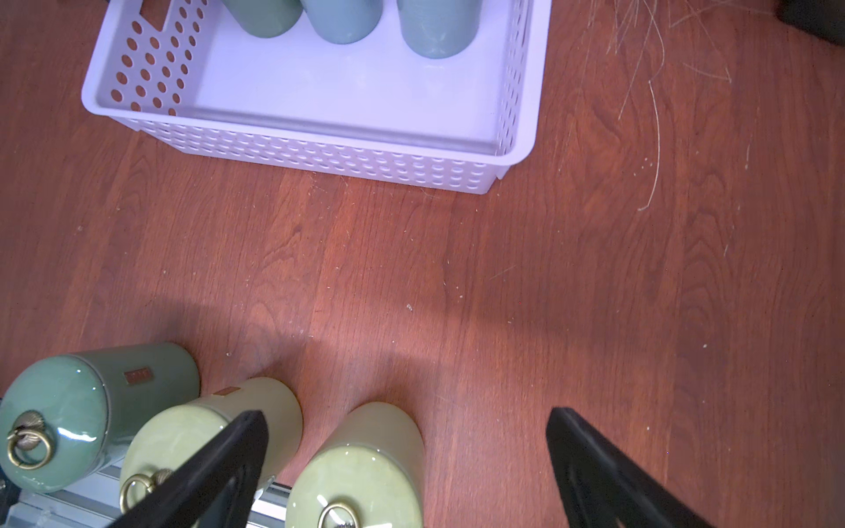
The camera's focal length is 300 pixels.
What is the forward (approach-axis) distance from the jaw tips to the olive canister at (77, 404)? The gripper's remaining advance to be level with the olive canister at (77, 404) is 6.4 cm.
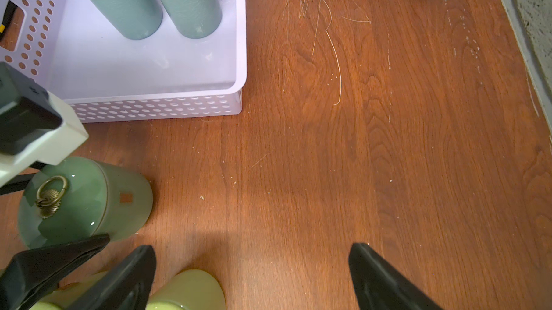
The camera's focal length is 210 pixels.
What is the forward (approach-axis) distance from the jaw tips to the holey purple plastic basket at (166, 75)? The gripper's remaining advance to be level with the holey purple plastic basket at (166, 75) is 25.2 cm.
